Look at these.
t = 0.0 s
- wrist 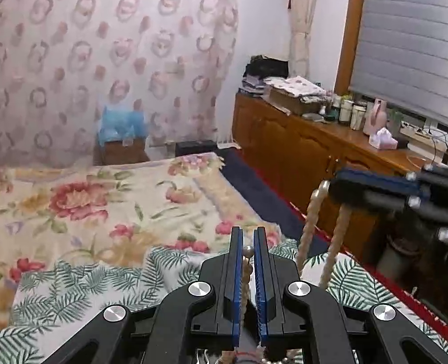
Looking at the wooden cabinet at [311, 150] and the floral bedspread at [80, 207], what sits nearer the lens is the floral bedspread.
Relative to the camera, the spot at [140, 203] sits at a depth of 112 centimeters.
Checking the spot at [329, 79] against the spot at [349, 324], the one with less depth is the spot at [349, 324].
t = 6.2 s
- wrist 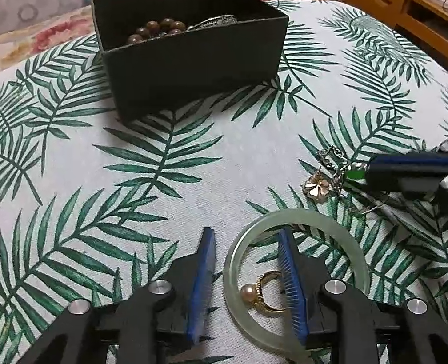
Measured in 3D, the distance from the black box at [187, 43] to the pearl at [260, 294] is 14 centimeters.
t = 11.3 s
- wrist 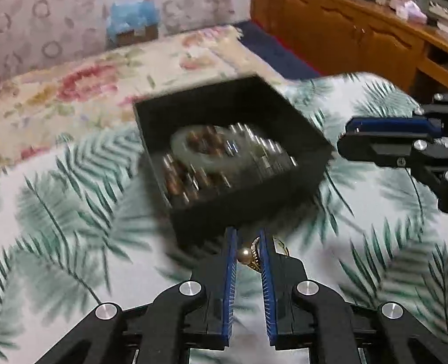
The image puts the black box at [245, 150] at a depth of 24 centimeters.
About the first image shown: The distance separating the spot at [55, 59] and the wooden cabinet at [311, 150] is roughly 185 centimeters.
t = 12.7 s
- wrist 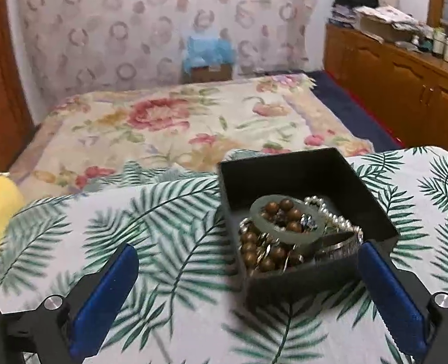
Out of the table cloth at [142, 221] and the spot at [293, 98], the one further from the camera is the spot at [293, 98].
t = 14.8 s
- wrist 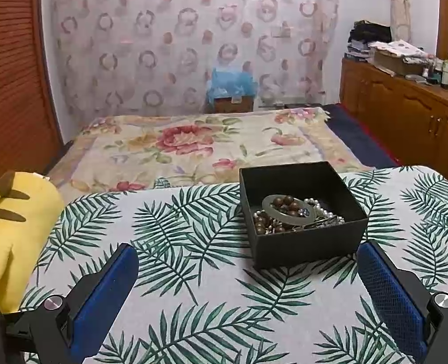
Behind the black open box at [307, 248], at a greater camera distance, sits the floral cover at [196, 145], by 92 centimeters.
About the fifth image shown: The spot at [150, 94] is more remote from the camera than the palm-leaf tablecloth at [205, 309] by 179 centimeters.
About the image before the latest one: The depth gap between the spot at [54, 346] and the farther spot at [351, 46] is 161 centimeters.
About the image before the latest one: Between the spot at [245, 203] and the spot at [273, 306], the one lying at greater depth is the spot at [245, 203].
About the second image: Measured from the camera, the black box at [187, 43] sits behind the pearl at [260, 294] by 3 centimeters.
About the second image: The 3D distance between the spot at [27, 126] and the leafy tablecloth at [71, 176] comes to 8 centimeters.
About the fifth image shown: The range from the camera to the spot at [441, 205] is 35 centimeters.
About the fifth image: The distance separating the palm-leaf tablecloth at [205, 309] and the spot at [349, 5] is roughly 244 centimeters.
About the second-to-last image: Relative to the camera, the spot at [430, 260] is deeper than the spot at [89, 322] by 14 centimeters.
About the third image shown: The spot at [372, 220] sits 21 centimeters from the camera.
